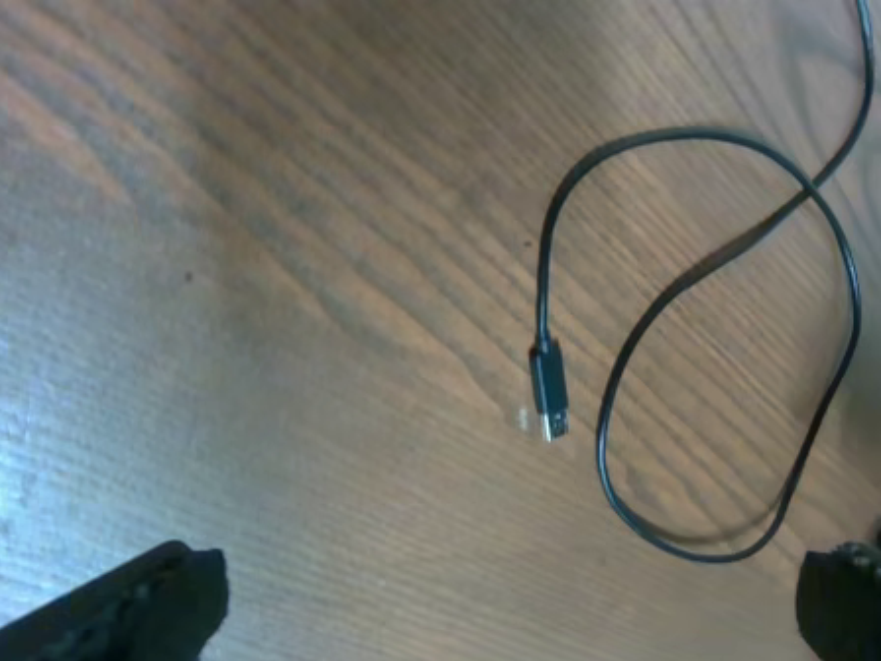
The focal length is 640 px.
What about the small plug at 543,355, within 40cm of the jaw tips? Yes.
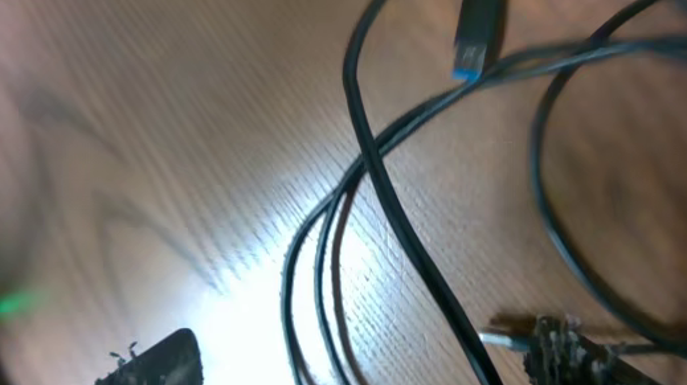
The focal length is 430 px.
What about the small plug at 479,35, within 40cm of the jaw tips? Yes.
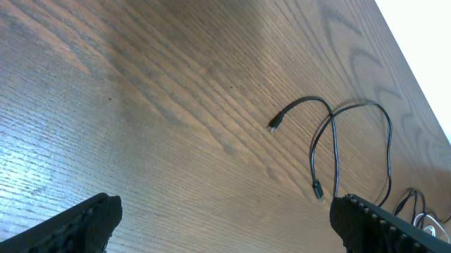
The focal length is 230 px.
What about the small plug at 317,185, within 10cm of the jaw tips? No.
